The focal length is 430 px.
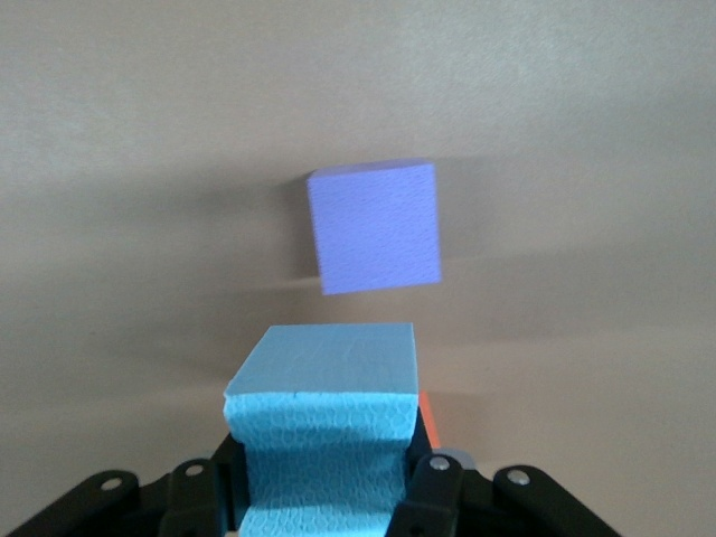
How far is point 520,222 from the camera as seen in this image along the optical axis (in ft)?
0.88

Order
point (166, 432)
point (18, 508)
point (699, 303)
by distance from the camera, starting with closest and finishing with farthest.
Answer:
1. point (699, 303)
2. point (166, 432)
3. point (18, 508)

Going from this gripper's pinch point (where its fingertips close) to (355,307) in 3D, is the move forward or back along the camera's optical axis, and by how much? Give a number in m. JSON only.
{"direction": "forward", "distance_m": 0.121}

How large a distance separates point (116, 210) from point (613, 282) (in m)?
0.32

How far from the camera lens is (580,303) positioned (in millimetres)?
284

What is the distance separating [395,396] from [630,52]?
23.9 centimetres

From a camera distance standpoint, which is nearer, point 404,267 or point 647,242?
point 404,267

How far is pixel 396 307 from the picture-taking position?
0.28 meters

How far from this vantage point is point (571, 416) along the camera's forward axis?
0.31 meters

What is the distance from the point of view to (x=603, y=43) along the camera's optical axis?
23.6 cm

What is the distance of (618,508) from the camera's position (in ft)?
1.11

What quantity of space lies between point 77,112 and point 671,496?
0.49m

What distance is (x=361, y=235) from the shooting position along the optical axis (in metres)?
0.21

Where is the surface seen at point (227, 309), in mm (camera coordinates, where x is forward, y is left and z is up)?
(286, 88, -26)

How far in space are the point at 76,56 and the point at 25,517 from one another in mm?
349

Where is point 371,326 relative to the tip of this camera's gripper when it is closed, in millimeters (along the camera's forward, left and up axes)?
(9, -15, 38)

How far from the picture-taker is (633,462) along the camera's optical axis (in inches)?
12.78

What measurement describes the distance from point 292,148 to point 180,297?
0.12m

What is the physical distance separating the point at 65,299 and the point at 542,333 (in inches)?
12.56

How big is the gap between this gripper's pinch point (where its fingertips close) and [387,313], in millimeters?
130

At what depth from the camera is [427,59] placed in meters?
0.24

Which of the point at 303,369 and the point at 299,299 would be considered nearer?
the point at 303,369

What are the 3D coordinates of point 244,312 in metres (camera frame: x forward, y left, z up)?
(0.286, 0.077, -0.028)

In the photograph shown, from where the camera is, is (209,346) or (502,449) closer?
(209,346)

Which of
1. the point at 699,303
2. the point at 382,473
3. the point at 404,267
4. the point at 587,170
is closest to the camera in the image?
the point at 382,473

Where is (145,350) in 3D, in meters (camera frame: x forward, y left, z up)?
(0.296, 0.148, -0.055)

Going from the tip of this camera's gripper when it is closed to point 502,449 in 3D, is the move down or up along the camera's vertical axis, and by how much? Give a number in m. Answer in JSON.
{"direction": "down", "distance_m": 0.074}
